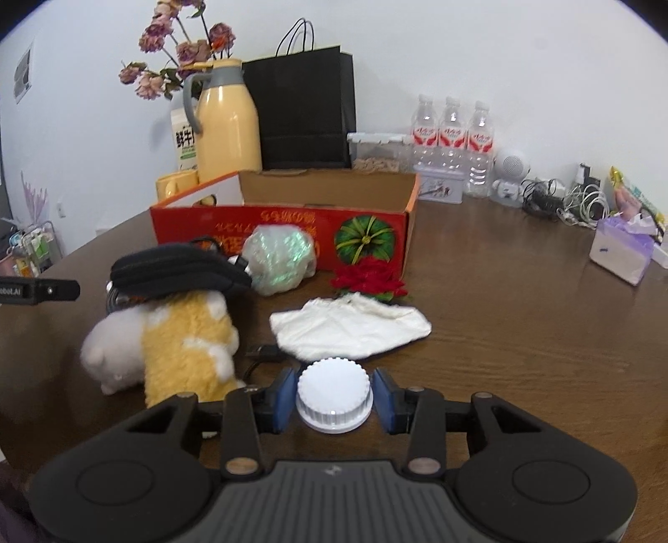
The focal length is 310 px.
(1) Estimate how far from the lens pixel (269, 125) is. Reply in plain English.
Solution: Pixel (269, 125) sits about 62.2 cm away.
(2) Tell me how far it is between pixel (127, 265) and pixel (397, 489). Reply in plain English.
Solution: Best guess: 17.4 cm.
(3) What's the difference between how far pixel (235, 124) is and how far pixel (412, 275) is from the camera? Reply in plain English.
Solution: Pixel (235, 124) is 19.3 cm farther back.
(4) Would you say pixel (99, 326) is behind pixel (127, 265), depth-wise, from the camera's view?
Solution: Yes
(5) Depth to pixel (342, 63), please. Reply in plain English.
Solution: Looks like 50.2 cm.
(6) Estimate depth: pixel (397, 489). Reply in plain English.
Solution: It's roughly 5.0 cm from the lens.
